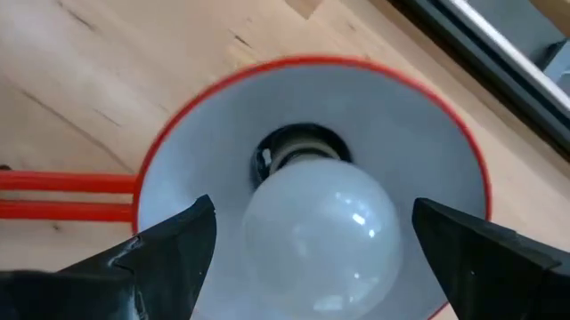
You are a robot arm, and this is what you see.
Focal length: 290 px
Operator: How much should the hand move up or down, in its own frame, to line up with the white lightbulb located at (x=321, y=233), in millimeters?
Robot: 2 millimetres down
